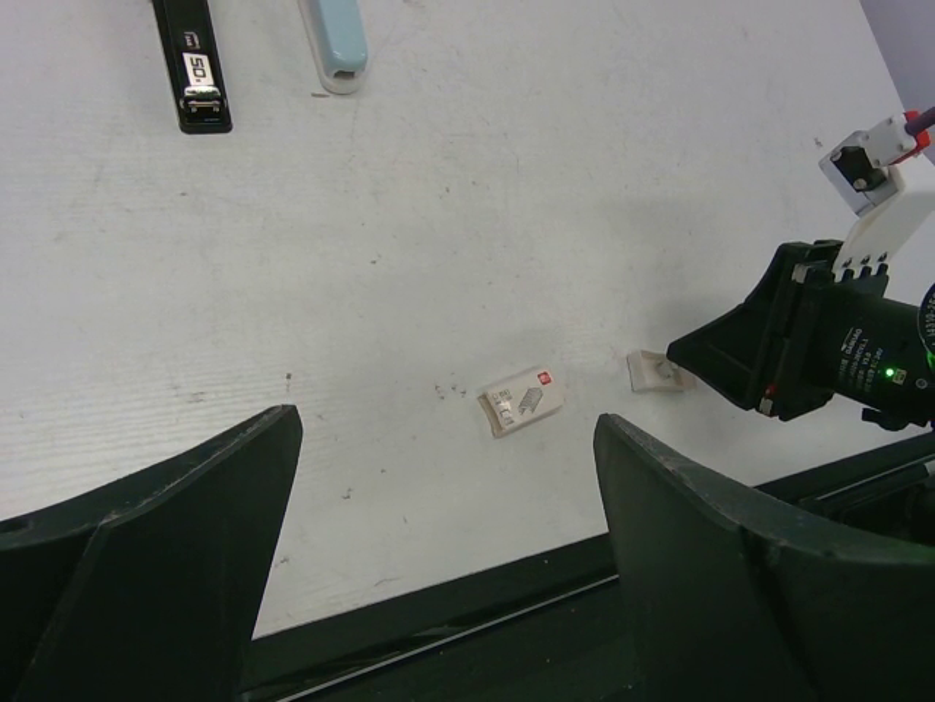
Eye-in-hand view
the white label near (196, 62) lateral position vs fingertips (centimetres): 16.3 left
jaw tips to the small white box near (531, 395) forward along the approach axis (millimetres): 145
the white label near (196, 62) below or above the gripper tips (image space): above
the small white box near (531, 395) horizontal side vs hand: right
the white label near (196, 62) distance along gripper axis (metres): 0.274
